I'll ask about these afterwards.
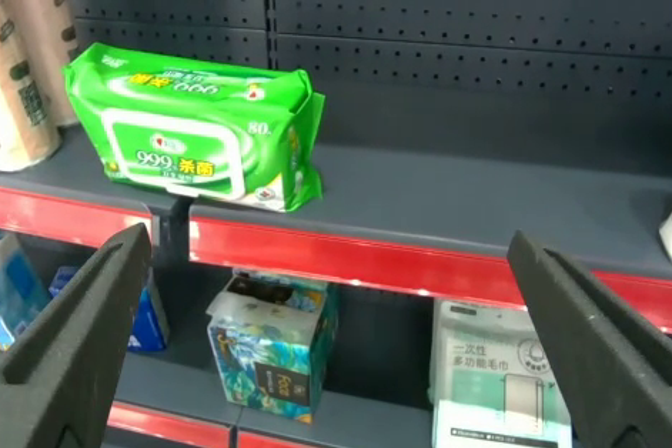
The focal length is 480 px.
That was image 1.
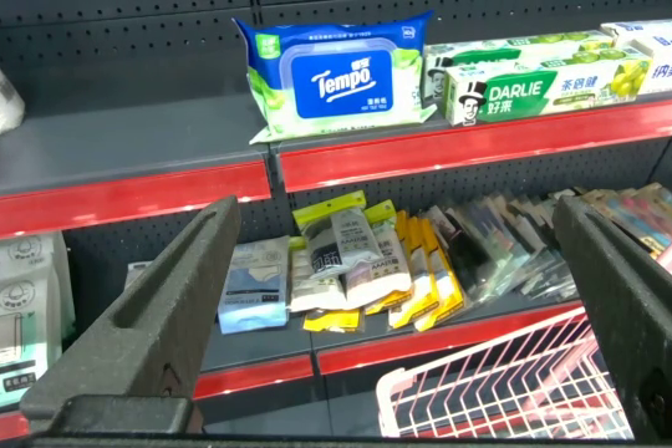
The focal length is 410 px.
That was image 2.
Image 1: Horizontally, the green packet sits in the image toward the left.
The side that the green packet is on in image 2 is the right.
